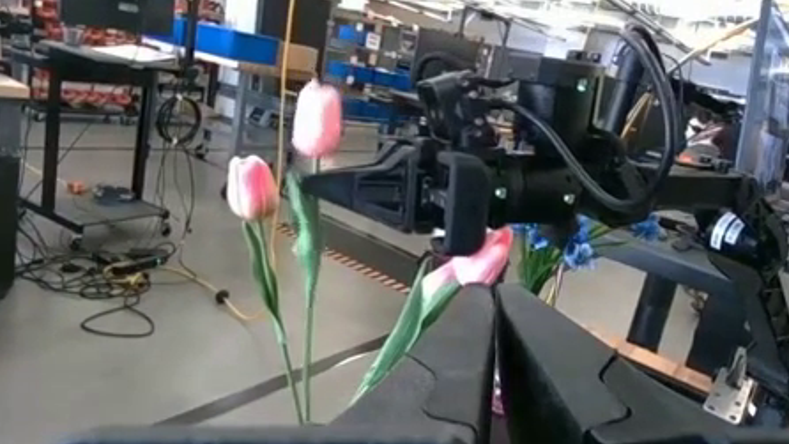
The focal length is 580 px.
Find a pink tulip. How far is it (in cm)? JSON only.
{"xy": [319, 115], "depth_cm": 36.9}
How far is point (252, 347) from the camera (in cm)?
237.7
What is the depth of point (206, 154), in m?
5.070
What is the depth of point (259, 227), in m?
0.420
